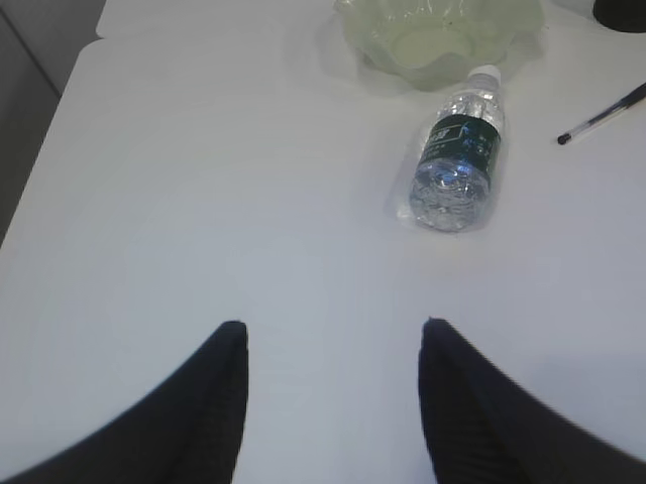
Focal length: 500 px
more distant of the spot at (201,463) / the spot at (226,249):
the spot at (226,249)
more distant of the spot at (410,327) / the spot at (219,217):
the spot at (219,217)
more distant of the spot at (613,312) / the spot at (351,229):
the spot at (351,229)
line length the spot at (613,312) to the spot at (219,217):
33 centimetres
